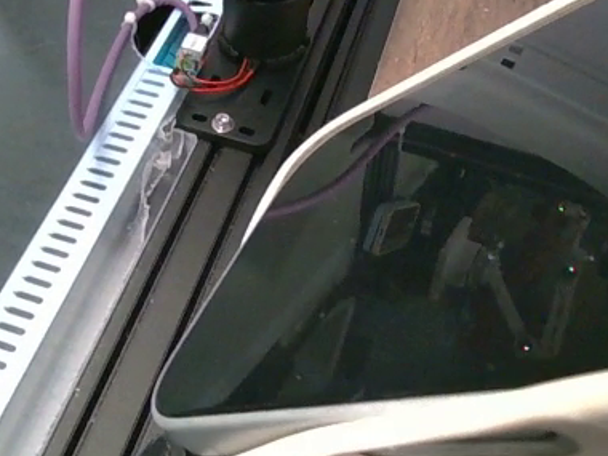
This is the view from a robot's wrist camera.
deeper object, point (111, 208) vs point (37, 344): point (111, 208)
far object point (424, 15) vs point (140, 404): point (424, 15)
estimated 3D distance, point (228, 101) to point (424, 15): 7.6 inches
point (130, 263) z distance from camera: 14.9 inches
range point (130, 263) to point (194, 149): 3.8 inches
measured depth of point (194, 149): 17.0 inches
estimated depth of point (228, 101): 17.5 inches
